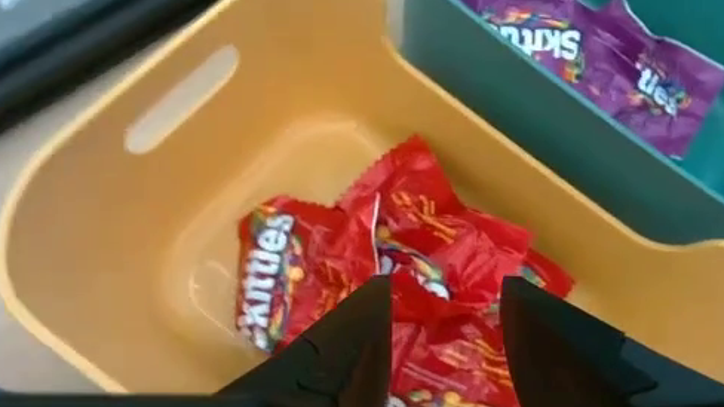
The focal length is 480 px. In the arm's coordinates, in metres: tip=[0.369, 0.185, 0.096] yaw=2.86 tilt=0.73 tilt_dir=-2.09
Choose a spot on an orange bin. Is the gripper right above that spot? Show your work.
Orange bin: at (110, 223)
Where the gripper would land: (401, 333)
Offset right in the picture: about -0.096 m
Offset up in the picture: about 0.029 m
Picture right, in the arm's axes = (cos(yaw), sin(yaw)) = (cos(2.86), sin(2.86)) = (-0.961, 0.278)
Picture up, in the arm's axes = (-sin(yaw), cos(yaw)) = (-0.278, -0.961)
Move = offset right * picture right + offset up * picture up = -0.096 * (-0.961, 0.278) + 0.029 * (-0.278, -0.961) = (0.084, -0.055) m
Target = tip + move = (0.369, 0.185) + (0.084, -0.055) = (0.453, 0.130) m
Length of the move = sqrt(0.084^2 + (-0.055)^2) = 0.100 m
Lined up (within 0.02 m)? 0.100 >= 0.02, so no
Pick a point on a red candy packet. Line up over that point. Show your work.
Red candy packet: at (444, 385)
Where the gripper would land: (401, 333)
Offset right in the picture: about 0.016 m
Offset up in the picture: about -0.018 m
Picture right, in the arm's axes = (cos(yaw), sin(yaw)) = (cos(2.86), sin(2.86)) = (-0.961, 0.278)
Picture up, in the arm's axes = (-sin(yaw), cos(yaw)) = (-0.278, -0.961)
Move = offset right * picture right + offset up * picture up = 0.016 * (-0.961, 0.278) + (-0.018) * (-0.278, -0.961) = (-0.010, 0.022) m
Target = tip + move = (0.369, 0.185) + (-0.010, 0.022) = (0.359, 0.207) m
Length of the move = sqrt((-0.010)^2 + 0.022^2) = 0.024 m
Lined up before moving (within 0.02 m)? 0.024 >= 0.02, so no
